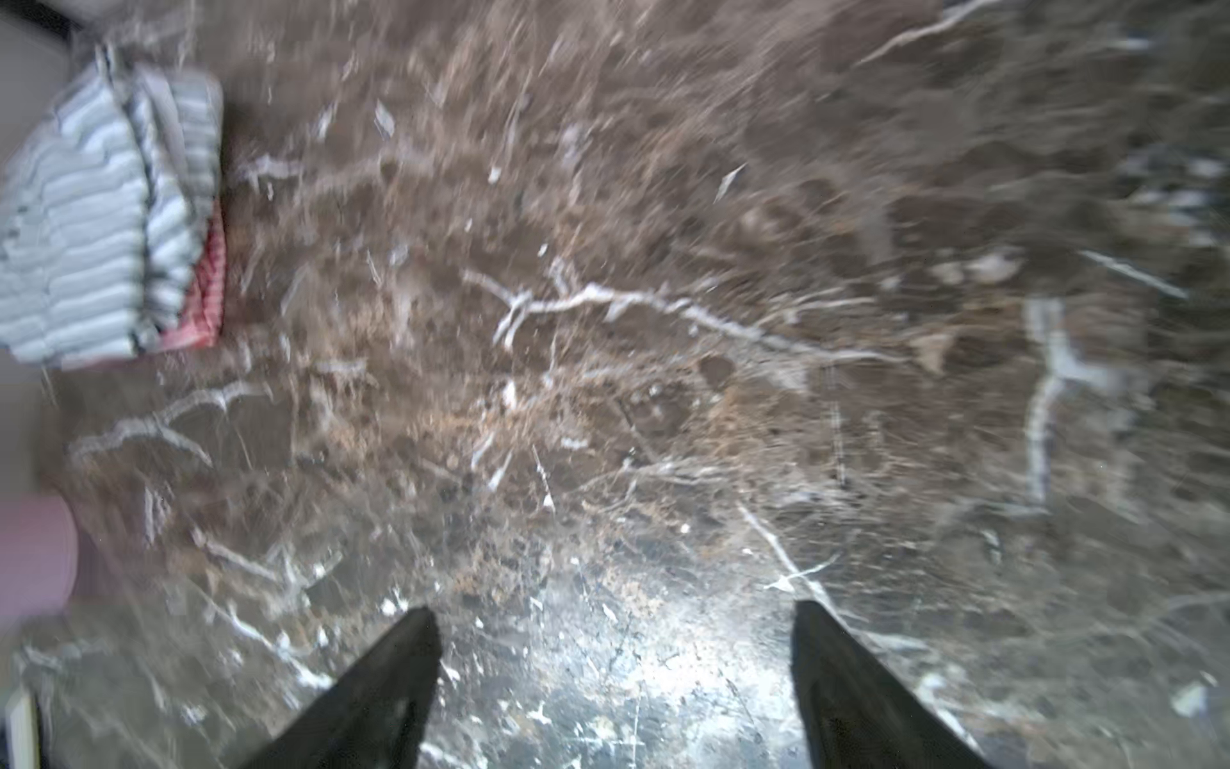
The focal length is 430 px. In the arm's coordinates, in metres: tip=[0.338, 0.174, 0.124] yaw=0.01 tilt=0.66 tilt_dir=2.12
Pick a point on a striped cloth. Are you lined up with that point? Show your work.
Striped cloth: pixel (109, 190)
Where the gripper would land if lowered straight down: (702, 519)
Offset right in the picture ≈ -0.401 m
Offset up in the picture ≈ 0.196 m
Picture right, in the arm's axes = (cos(yaw), sin(yaw)) = (cos(0.01), sin(0.01)) = (1.000, 0.010)
Picture up, in the arm's axes = (-sin(yaw), cos(yaw)) = (-0.010, 1.000)
Move = offset right × picture right + offset up × picture up = -0.401 × (1.000, 0.010) + 0.196 × (-0.010, 1.000) = (-0.403, 0.192) m
New position = tip + move = (0.338, 0.174) + (-0.403, 0.192) = (-0.065, 0.366) m
Distance to move = √((-0.403)² + 0.192²) = 0.446 m
Lined up (within 0.02 m)? 0.446 ≥ 0.02, so no
